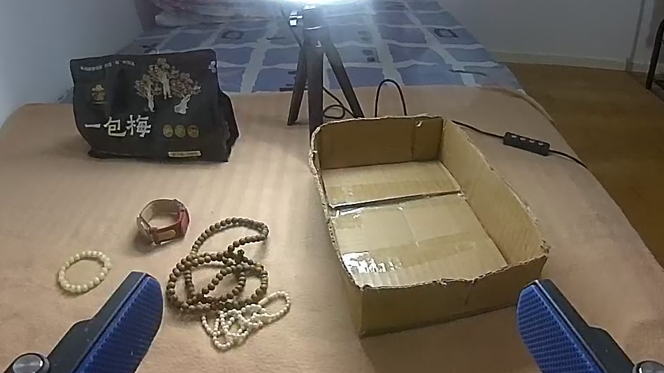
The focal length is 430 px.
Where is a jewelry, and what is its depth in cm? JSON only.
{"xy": [89, 253], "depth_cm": 40.0}
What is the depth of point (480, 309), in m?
0.332
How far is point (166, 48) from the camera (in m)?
1.072
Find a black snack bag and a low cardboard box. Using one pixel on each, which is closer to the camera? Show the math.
Black snack bag: at (136, 105), depth ≈ 54.2 cm
Low cardboard box: at (431, 237), depth ≈ 42.2 cm
Depths: 42.2 < 54.2
Closer to the camera: low cardboard box
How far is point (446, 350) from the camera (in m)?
0.313
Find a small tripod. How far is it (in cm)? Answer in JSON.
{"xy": [315, 42], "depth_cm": 53.1}
